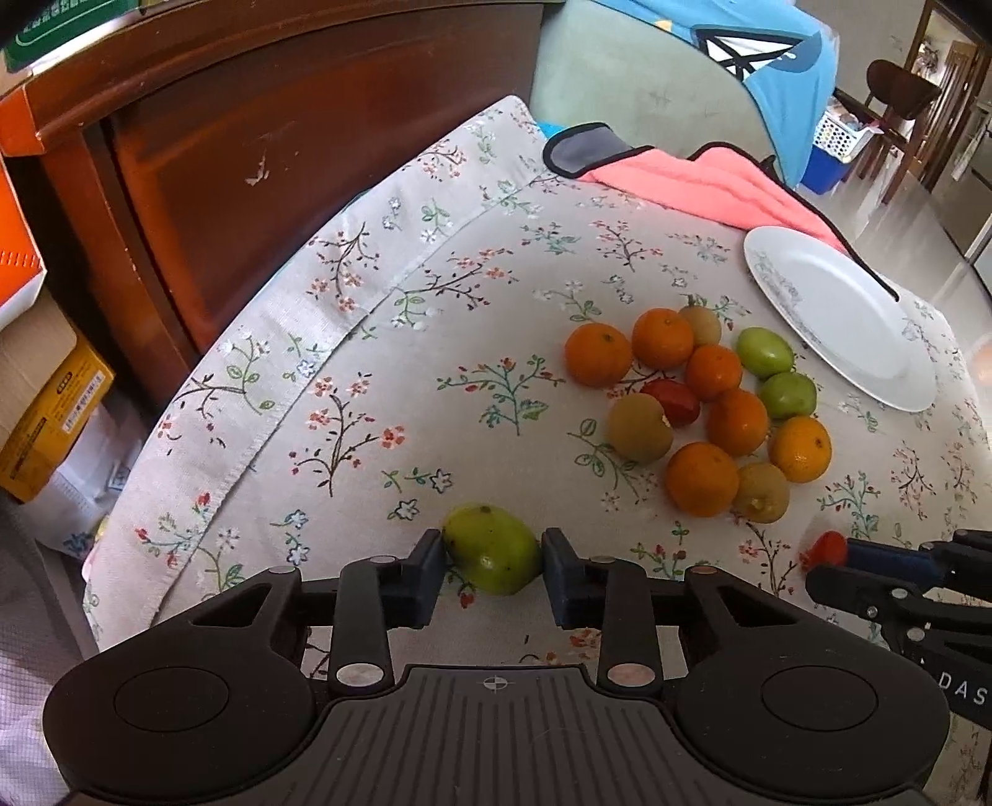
1. Looking at this photo, what's the depth of the white plate at (x=824, y=295) (centimeters)? A rough figure will do.
about 30cm
2. What's the 3D distance the floral cloth at (x=394, y=382) to the white plate at (x=824, y=295) (centimeters)? A rough figure will do.
about 34cm
3. For a two-finger grasp, how wide is the green fruit at (x=494, y=549) (centimeters)? A rough figure will do.
about 3cm
4. What is the depth value of the orange at (x=700, y=474) (centimeters)? A rough figure will do.
about 18cm
5. Which is closest to the camera between the green fruit at (x=494, y=549) and the floral cloth at (x=394, y=382)?
the green fruit
